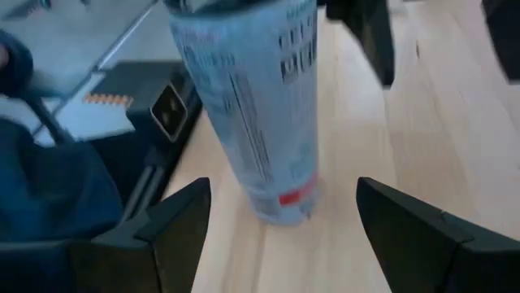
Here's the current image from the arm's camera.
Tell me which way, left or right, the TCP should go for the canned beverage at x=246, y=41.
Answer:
left
